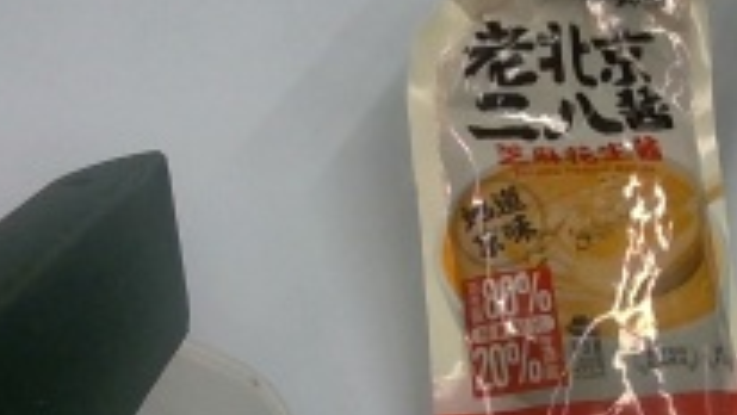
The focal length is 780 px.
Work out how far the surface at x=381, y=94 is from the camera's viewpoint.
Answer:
Roughly 26.9 centimetres.
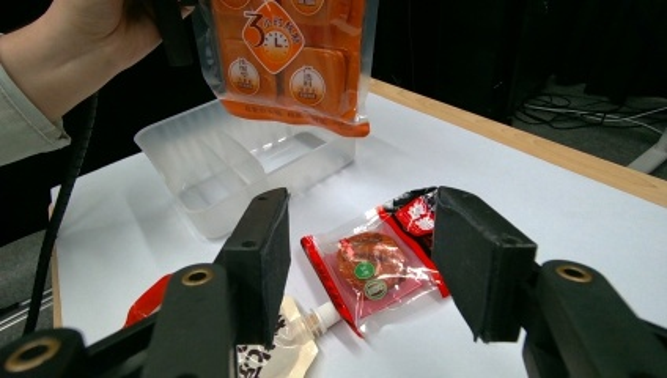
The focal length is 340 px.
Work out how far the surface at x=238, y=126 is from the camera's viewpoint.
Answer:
Roughly 46.1 centimetres.
